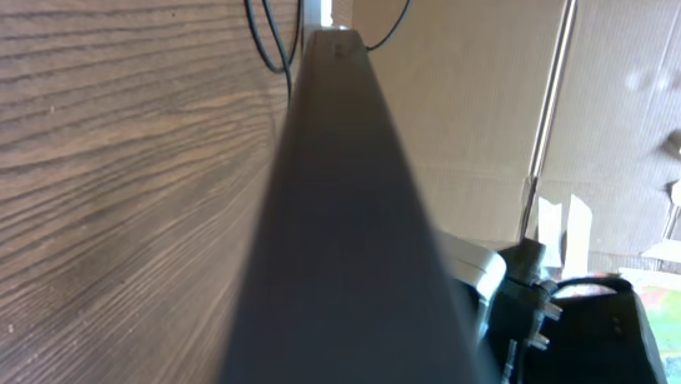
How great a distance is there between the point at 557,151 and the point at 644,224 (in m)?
0.273

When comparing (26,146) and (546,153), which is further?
(546,153)

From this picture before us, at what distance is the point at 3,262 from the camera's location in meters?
0.150

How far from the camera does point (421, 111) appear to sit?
0.915 metres

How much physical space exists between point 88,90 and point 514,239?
39.00 inches

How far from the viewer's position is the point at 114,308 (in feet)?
0.702

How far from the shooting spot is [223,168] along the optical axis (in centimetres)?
32.6

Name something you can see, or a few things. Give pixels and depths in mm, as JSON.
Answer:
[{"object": "cardboard wall", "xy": [486, 71], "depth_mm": 861}]

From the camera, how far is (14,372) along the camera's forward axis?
160 mm

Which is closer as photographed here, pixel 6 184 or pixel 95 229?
pixel 6 184

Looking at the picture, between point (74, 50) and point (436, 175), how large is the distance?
2.835 feet

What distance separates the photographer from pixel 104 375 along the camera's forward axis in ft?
0.259

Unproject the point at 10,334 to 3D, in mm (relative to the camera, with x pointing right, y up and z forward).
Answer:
(-128, -55, 157)

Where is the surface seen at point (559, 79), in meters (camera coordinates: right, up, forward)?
(0.459, 0.236, 0.844)

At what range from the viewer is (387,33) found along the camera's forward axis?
2.874 feet

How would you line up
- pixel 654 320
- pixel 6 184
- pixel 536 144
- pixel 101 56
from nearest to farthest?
pixel 6 184 → pixel 101 56 → pixel 536 144 → pixel 654 320

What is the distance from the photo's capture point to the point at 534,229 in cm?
98.1

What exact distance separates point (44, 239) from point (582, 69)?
3.122ft
